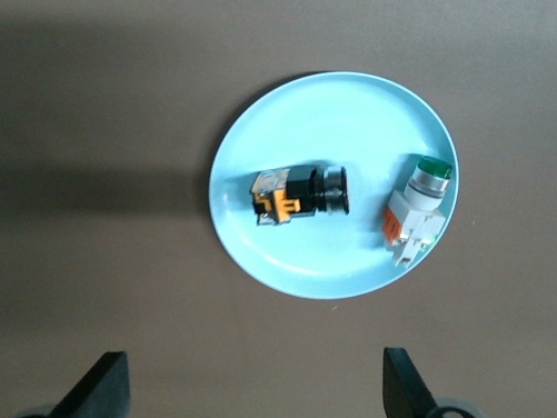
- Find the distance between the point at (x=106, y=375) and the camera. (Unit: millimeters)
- 133mm
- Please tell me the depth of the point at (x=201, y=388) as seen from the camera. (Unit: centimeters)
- 43.0cm
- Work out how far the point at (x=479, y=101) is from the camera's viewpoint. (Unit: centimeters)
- 30.6cm
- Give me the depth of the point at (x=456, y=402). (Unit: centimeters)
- 45.4cm
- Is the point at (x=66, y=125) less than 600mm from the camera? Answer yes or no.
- yes
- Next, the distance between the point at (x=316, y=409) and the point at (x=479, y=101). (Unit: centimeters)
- 33.8cm
